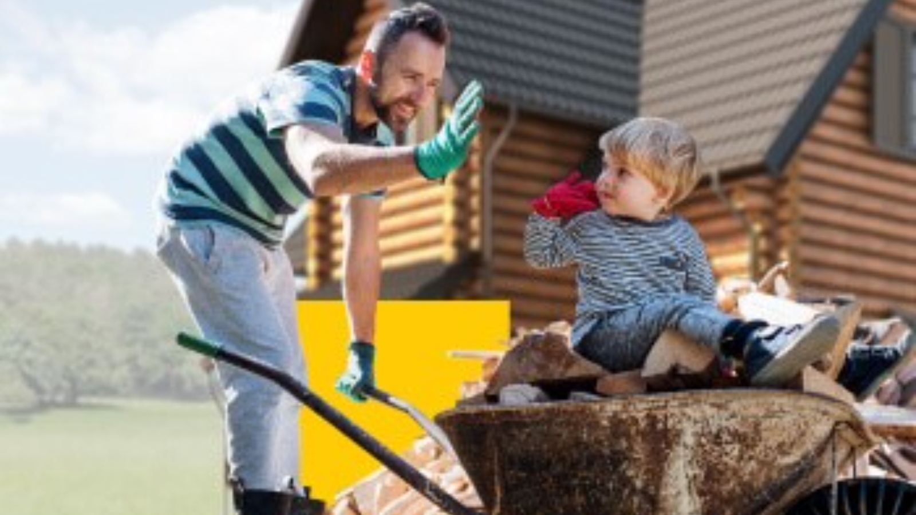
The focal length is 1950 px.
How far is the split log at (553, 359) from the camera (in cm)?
439.8
